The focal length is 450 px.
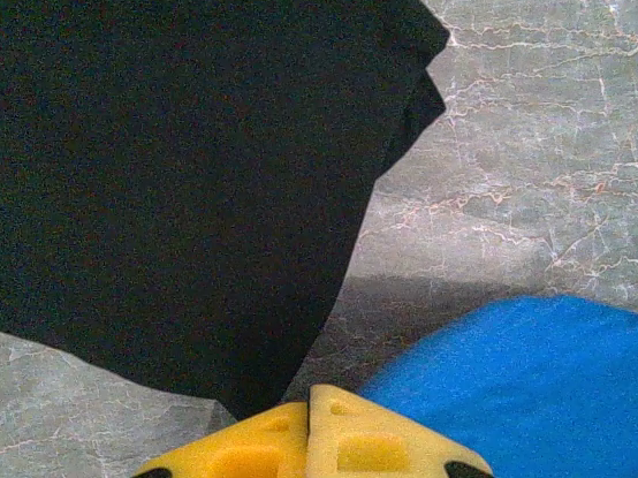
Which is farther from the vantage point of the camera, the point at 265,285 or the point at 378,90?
the point at 378,90

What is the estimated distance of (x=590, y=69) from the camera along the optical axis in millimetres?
279

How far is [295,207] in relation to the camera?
18.6 cm

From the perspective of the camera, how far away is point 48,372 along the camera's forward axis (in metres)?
0.215

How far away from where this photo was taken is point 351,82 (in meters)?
0.202

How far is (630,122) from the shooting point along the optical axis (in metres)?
0.285

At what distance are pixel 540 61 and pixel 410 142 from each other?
0.338ft

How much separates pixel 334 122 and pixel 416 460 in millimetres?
152

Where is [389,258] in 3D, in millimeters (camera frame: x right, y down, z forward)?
(39, 11, 252)

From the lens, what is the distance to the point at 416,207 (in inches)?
10.05

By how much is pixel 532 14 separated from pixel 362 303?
0.647 feet

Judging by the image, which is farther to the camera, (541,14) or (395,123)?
(541,14)

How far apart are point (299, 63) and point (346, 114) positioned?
0.029m

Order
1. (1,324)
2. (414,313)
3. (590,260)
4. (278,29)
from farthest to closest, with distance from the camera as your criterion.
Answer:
(590,260), (414,313), (278,29), (1,324)

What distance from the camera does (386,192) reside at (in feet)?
0.824

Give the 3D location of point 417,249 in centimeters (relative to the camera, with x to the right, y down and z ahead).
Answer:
(5.5, 0.6, 25.5)

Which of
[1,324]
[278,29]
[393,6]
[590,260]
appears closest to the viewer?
[1,324]

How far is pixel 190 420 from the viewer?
0.230 m

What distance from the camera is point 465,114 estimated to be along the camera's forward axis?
26.1cm

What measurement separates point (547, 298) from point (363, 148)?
0.498 ft

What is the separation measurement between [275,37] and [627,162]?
23.1cm

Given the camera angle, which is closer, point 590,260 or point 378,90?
point 378,90

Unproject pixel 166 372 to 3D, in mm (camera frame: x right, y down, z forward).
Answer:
(-60, 52, 174)
